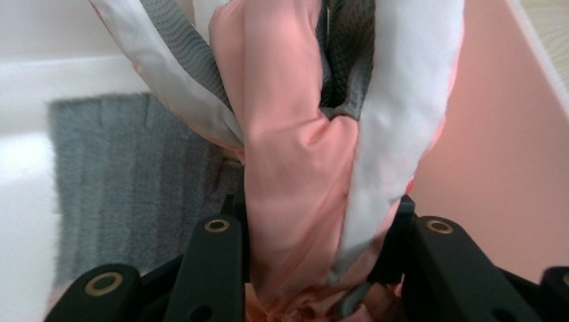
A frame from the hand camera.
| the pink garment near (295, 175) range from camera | 6.8 centimeters |
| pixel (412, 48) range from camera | 6.0 centimeters |
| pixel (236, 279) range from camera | 5.6 centimeters |
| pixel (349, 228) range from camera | 7.0 centimeters |
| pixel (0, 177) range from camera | 15.6 centimeters |
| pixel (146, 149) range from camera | 18.0 centimeters |
